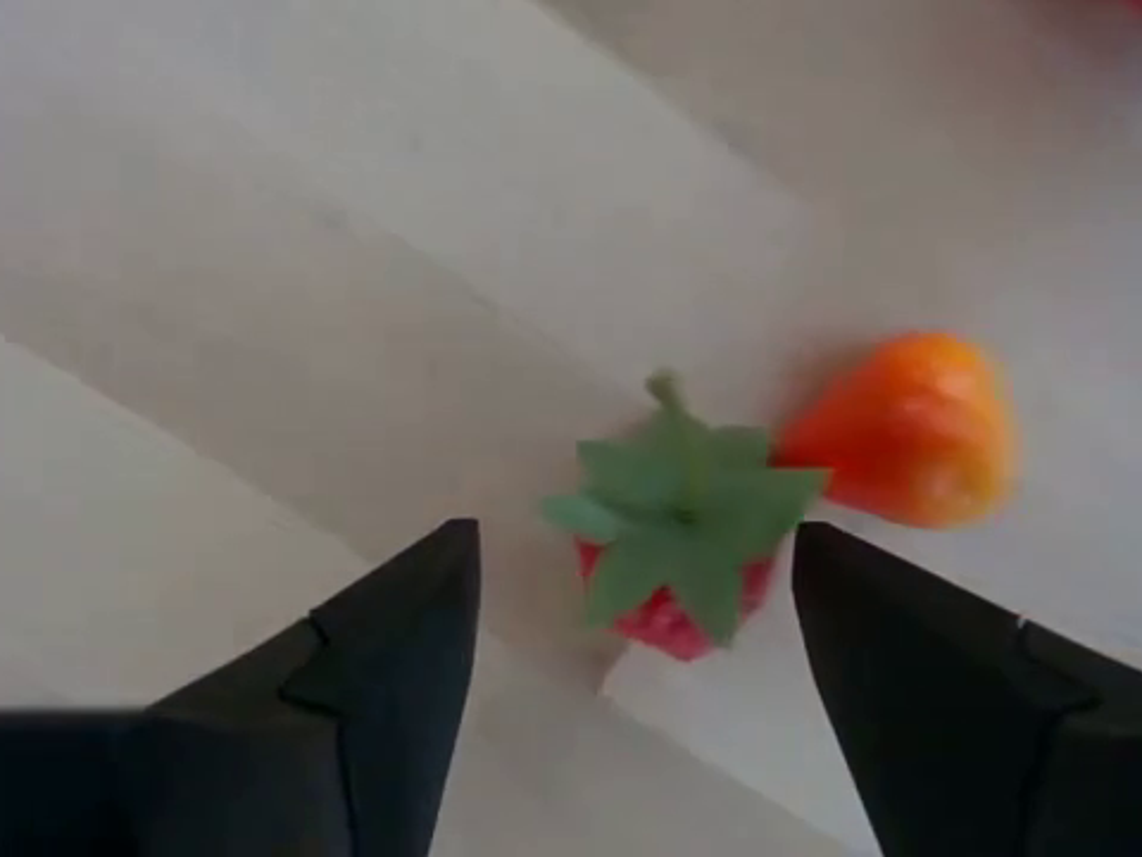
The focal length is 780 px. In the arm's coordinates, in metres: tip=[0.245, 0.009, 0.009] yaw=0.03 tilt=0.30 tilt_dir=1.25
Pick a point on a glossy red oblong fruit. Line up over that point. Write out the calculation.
Glossy red oblong fruit: at (657, 622)
Spot straight below the gripper: (644, 554)
Gap right in the picture ≈ 0.003 m
Gap up in the picture ≈ -0.011 m
Picture right, in the arm's axes = (cos(yaw), sin(yaw)) = (cos(0.03), sin(0.03)) = (1.000, 0.030)
Picture up, in the arm's axes = (-sin(yaw), cos(yaw)) = (-0.030, 1.000)
Move = gap right * picture right + gap up * picture up = 0.003 * (1.000, 0.030) + (-0.011) * (-0.030, 1.000) = (0.003, -0.011) m
Goal = tip + move = (0.245, 0.009) + (0.003, -0.011) = (0.248, -0.002) m
Distance to move = sqrt(0.003^2 + (-0.011)^2) = 0.011 m
Lined up already (within 0.02 m)? 0.011 < 0.02, so yes
